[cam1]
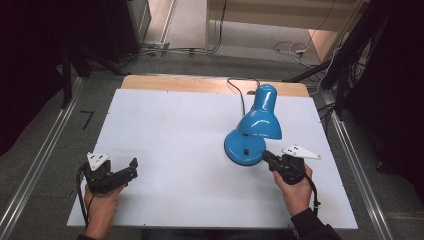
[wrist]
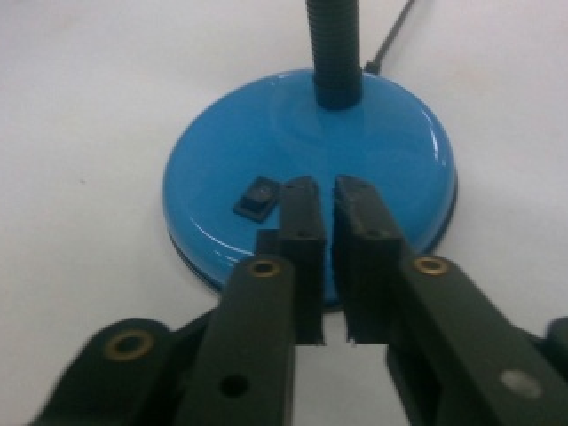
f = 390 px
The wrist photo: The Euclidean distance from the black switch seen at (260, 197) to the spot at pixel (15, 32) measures 14 inches.
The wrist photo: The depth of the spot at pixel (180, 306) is 6 inches.
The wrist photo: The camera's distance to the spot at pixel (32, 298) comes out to 7 inches.
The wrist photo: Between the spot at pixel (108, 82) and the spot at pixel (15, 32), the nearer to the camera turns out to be the spot at pixel (108, 82).
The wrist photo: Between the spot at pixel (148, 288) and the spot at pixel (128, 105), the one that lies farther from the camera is the spot at pixel (128, 105).
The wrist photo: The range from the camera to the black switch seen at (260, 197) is 6 inches.
